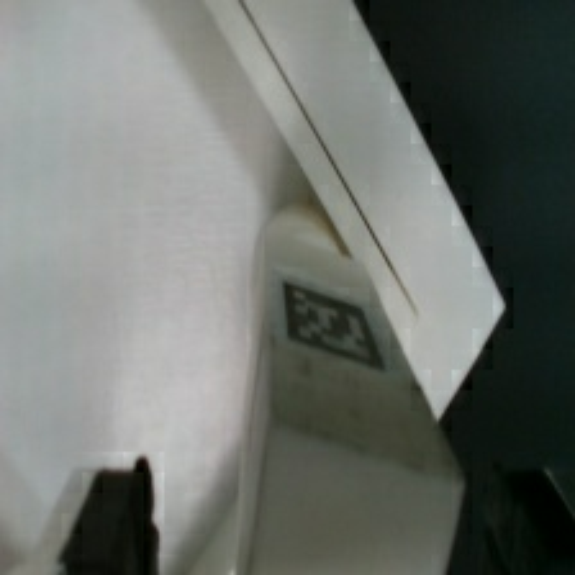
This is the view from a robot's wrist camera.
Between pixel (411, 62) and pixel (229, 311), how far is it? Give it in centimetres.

8.1 centimetres

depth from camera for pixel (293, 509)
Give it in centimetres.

6.1 centimetres

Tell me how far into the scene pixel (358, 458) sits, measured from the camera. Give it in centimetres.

6.0 centimetres

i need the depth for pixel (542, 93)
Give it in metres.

0.146 metres

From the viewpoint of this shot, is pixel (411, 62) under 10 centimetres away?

no

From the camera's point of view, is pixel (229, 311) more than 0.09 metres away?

yes

